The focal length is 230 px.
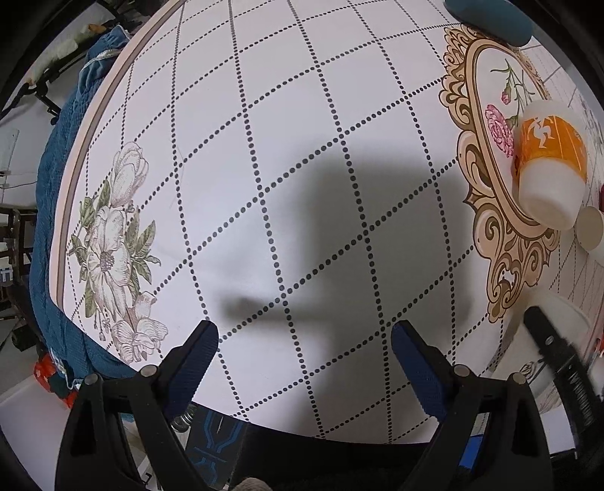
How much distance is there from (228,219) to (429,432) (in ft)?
1.349

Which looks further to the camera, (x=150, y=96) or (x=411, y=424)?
(x=411, y=424)

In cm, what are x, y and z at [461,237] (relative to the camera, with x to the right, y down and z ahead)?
(17.6, -2.1, 21.5)

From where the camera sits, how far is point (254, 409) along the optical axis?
239mm

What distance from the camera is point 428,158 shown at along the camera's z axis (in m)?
0.208

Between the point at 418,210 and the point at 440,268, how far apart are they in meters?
0.067

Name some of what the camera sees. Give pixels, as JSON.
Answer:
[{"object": "small white cup", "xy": [591, 234]}]

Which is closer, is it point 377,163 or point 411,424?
point 377,163

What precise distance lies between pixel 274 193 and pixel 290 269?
0.074 metres

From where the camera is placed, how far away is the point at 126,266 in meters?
0.229

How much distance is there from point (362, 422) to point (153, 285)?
310 millimetres

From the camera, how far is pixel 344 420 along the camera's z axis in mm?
238

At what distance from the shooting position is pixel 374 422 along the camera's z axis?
0.238 m

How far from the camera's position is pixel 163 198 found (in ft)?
0.721

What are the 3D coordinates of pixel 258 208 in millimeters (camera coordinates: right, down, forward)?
(-44, -46, 218)

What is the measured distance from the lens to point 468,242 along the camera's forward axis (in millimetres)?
215

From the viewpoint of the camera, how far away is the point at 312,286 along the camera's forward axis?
8.77 inches
